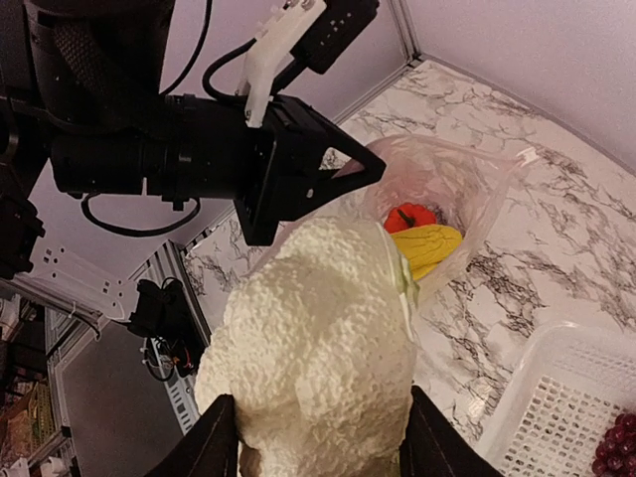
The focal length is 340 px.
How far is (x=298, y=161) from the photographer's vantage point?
0.159 metres

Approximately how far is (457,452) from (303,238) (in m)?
0.076

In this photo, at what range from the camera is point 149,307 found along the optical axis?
0.493 metres

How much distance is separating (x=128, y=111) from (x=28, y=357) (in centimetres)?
163.4

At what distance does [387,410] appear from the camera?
0.079 metres

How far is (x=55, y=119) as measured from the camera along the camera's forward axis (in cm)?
11.0

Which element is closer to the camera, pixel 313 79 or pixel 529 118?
pixel 529 118

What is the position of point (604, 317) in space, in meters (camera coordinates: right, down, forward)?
(0.384, 0.106, 0.322)

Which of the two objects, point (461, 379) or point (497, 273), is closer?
point (461, 379)

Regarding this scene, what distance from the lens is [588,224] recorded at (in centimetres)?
38.3

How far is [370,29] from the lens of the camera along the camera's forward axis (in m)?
0.647

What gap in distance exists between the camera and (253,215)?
173mm

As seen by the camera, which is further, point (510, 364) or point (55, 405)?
point (55, 405)

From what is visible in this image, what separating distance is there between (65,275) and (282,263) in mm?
396

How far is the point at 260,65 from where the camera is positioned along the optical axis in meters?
0.148

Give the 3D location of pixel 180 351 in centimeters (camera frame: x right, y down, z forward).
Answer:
(-22.9, 20.4, 55.5)

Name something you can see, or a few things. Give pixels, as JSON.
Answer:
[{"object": "red pepper", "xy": [409, 217]}]

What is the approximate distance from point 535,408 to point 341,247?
0.399 metres
